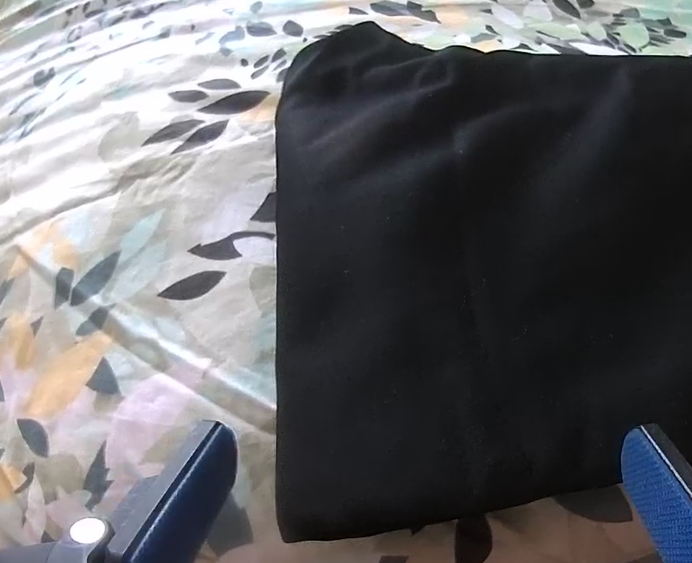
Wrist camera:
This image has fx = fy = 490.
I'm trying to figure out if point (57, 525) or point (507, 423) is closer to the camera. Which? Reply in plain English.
Point (507, 423) is in front.
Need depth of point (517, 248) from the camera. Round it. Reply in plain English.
Roughly 16 centimeters from the viewpoint.
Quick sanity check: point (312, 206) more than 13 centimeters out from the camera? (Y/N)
Y
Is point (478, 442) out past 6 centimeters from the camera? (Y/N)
Y
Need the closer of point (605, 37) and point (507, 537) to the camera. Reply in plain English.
Going with point (507, 537).
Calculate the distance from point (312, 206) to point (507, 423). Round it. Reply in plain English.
Straight line: 11 centimeters.
